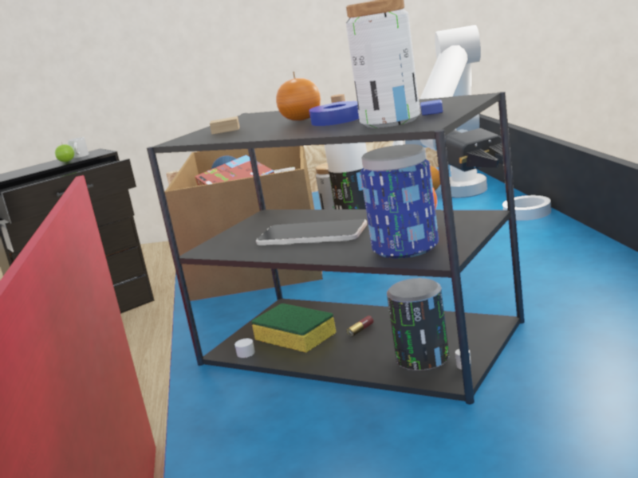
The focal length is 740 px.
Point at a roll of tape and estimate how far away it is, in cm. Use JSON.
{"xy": [531, 213], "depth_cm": 155.4}
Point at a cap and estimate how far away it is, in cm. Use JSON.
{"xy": [245, 348], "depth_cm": 113.1}
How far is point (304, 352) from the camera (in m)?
1.119
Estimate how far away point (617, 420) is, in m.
0.848
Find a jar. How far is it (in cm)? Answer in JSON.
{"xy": [382, 63], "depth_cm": 87.2}
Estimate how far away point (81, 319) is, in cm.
161.3
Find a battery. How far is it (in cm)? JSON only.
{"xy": [360, 326], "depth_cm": 114.9}
